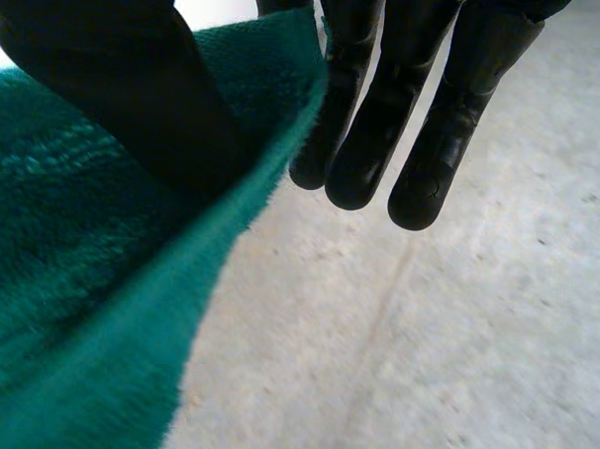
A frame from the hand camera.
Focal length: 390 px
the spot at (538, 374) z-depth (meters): 0.623
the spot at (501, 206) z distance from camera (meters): 0.795
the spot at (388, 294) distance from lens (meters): 0.757
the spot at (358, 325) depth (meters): 0.738
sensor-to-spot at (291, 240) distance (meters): 0.877
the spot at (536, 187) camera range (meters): 0.800
